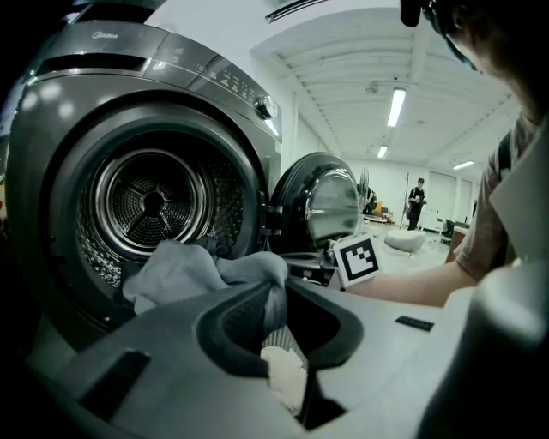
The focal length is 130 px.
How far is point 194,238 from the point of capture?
618mm

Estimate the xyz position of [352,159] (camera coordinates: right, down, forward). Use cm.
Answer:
(321.0, -243.8, 455.8)

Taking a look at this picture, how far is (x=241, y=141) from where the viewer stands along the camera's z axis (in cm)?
26.0

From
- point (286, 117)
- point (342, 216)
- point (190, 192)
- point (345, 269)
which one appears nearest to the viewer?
point (345, 269)

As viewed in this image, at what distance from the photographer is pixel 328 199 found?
39.2 centimetres

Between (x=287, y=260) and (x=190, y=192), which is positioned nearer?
(x=287, y=260)

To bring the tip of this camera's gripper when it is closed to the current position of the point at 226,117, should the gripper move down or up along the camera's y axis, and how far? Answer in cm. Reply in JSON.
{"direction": "up", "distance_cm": 24.7}

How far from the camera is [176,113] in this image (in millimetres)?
143

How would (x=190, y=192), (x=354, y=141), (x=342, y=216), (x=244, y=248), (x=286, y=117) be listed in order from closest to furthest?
(x=244, y=248) < (x=342, y=216) < (x=190, y=192) < (x=286, y=117) < (x=354, y=141)

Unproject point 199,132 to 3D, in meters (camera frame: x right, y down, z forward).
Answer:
(-0.135, -0.154, 0.188)

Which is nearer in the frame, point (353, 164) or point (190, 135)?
point (190, 135)

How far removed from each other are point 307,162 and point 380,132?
4.23 m

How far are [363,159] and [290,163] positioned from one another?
4210 mm

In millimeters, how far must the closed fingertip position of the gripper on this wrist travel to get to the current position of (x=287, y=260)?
126

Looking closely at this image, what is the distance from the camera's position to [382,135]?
2665 mm

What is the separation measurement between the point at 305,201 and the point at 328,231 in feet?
0.43

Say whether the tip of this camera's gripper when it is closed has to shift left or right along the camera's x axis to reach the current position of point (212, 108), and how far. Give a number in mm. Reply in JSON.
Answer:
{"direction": "left", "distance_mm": 119}

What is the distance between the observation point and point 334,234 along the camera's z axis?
41.8 cm

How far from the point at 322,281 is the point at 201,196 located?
2.217 ft

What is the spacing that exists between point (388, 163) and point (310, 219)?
578.3cm

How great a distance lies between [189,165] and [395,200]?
5821 mm

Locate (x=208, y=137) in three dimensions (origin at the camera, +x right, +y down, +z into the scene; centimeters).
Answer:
(-12.4, -15.3, 20.5)

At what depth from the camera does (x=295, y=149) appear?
80.08 inches

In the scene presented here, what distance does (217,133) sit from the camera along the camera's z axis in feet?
0.70

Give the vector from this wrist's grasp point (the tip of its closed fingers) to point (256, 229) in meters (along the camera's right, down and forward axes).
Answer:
(-0.061, -0.022, 0.255)

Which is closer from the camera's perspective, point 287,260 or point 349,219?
point 287,260

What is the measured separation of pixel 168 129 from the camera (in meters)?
0.15
